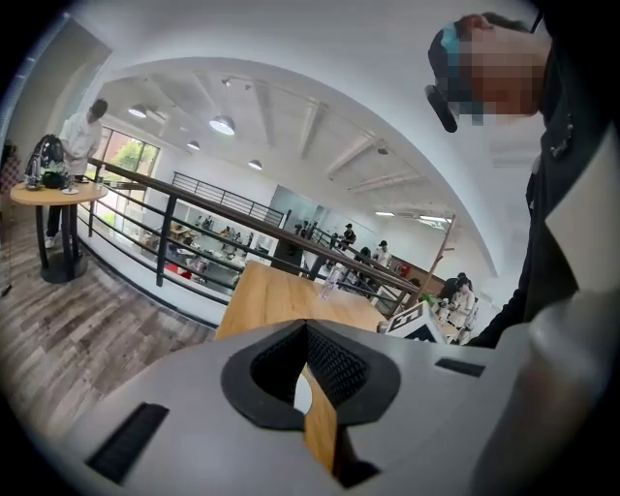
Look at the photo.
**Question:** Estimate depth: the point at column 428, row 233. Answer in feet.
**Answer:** 15.0

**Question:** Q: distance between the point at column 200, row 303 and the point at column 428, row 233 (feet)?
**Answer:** 21.6

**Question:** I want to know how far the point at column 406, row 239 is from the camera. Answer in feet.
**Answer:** 17.6

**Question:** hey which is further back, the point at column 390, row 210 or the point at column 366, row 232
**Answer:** point at column 366, row 232

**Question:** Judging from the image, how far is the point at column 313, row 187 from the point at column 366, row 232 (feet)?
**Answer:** 10.7

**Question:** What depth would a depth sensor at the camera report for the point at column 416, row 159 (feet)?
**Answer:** 3.4

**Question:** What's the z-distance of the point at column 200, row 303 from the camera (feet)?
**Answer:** 3.5

